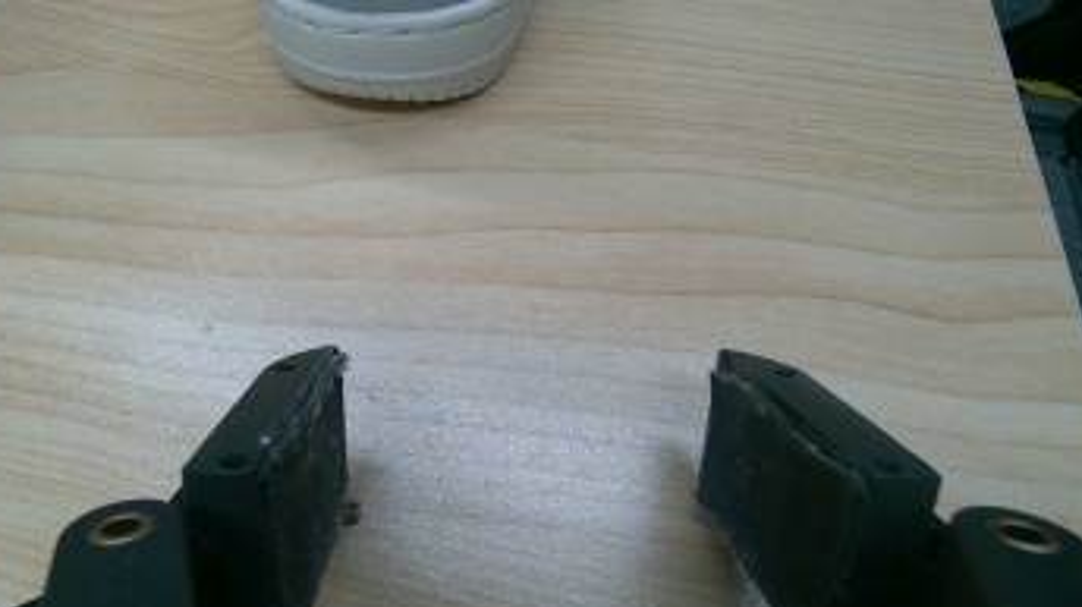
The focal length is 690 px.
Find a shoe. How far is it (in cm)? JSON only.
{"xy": [410, 51], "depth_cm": 13.4}
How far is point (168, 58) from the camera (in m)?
0.158
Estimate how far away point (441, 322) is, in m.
0.123
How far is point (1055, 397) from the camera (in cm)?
11.6
